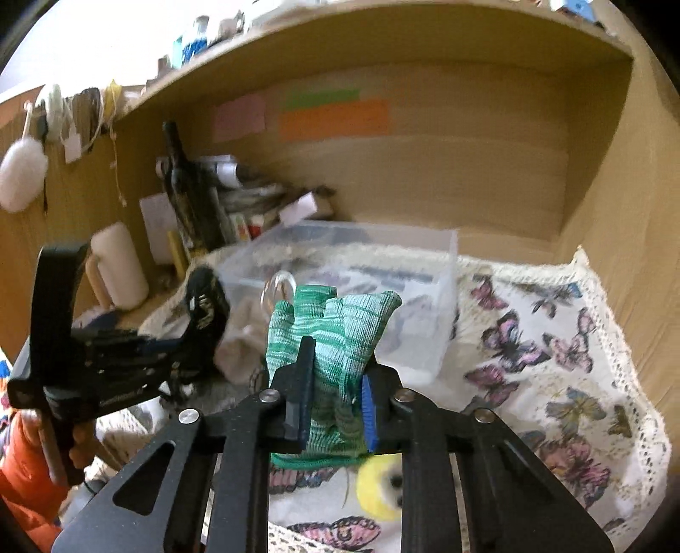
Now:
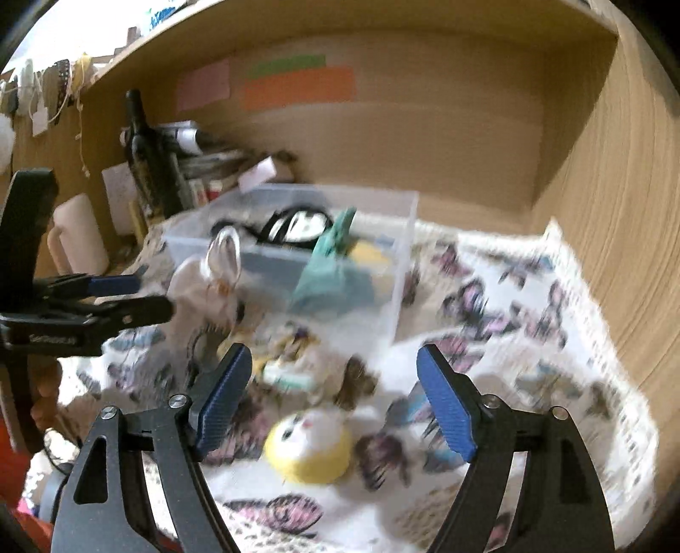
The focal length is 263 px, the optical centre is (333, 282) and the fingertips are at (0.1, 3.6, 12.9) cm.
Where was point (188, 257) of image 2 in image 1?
[240, 297]
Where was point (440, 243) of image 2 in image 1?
[477, 276]
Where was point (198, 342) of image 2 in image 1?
[258, 379]
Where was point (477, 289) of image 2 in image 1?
[512, 321]
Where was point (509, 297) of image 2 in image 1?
[541, 328]
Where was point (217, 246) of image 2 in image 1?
[273, 289]
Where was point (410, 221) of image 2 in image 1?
[450, 258]
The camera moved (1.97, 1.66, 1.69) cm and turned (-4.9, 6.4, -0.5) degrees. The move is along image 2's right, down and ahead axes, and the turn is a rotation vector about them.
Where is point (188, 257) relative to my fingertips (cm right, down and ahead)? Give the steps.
Match in image 1: (240, 297)
Lens distortion: too large to triangulate
Depth ~ 24.5 cm
Right of the camera ~ -15.3 cm
Down from the camera ~ -2.6 cm
From the fingertips = (right, down, depth) - fingertips = (-15.3, -2.6, 24.5) - (0.1, 3.6, 12.9) = (-15.4, -6.2, 11.6) cm
Would closing now pinch that exact spot? no
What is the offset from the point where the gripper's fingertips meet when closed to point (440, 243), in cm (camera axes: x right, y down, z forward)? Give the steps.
Match in image 1: (477, 276)
Lens distortion: too large to triangulate
Depth ~ 32.0 cm
Right of the camera ~ 13.9 cm
Down from the camera ~ -5.0 cm
From the fingertips = (right, down, depth) - fingertips = (13.9, -5.0, 32.0) - (0.1, 3.6, 12.9) = (13.8, -8.6, 19.1) cm
Would closing now pinch that exact spot? no
